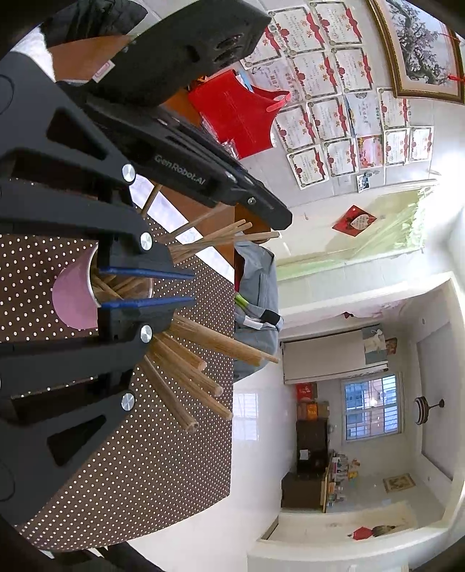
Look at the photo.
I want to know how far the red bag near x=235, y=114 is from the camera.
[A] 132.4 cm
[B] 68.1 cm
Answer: B
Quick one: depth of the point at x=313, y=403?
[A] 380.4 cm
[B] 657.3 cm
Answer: A
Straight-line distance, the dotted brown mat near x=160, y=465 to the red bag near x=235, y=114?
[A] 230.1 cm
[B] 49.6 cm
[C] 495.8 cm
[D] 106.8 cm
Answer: D
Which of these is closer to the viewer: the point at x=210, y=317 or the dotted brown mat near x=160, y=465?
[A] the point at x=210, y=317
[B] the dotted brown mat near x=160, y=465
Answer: B
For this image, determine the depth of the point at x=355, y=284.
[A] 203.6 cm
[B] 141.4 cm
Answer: A
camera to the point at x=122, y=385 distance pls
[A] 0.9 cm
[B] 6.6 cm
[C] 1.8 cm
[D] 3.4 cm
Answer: B
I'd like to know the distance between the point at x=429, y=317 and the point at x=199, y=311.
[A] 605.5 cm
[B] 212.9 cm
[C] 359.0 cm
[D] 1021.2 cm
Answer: C
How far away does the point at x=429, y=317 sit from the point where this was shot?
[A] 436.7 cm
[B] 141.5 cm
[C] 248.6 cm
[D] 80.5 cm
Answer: C
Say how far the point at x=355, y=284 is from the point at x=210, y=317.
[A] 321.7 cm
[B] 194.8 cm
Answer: B
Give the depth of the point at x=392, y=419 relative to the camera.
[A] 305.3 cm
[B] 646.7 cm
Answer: A
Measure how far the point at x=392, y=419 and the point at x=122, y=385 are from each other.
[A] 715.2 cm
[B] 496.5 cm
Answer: B
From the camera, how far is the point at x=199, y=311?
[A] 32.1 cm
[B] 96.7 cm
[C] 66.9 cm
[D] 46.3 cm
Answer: D
